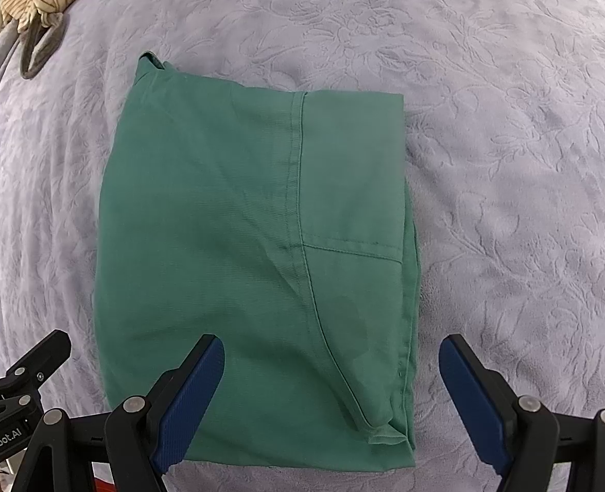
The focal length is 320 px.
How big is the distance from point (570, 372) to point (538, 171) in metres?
0.174

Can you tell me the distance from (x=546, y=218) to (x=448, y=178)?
92mm

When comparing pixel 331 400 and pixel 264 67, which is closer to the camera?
pixel 331 400

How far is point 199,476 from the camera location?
22.6 centimetres

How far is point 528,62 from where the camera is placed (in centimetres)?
22.0

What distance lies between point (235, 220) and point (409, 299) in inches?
4.87

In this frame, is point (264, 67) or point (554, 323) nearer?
point (554, 323)

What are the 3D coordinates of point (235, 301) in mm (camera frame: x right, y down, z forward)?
(-43, 35, 196)

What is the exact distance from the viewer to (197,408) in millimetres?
89

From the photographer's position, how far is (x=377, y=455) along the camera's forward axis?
0.176m

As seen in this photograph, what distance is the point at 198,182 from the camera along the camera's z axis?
211 millimetres

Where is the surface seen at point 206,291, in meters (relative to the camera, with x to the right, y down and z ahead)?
(-0.063, 0.029, 0.199)

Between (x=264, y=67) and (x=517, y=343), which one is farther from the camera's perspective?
(x=264, y=67)

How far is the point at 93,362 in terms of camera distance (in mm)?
256

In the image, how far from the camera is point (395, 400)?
0.184 metres

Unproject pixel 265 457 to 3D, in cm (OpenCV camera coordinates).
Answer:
(-2.9, 14.9, 18.8)

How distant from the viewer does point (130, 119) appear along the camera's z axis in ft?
0.770

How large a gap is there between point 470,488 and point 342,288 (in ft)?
0.696

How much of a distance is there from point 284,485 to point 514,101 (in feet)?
1.298

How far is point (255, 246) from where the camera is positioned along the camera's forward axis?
198 millimetres

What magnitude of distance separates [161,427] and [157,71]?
0.291 meters
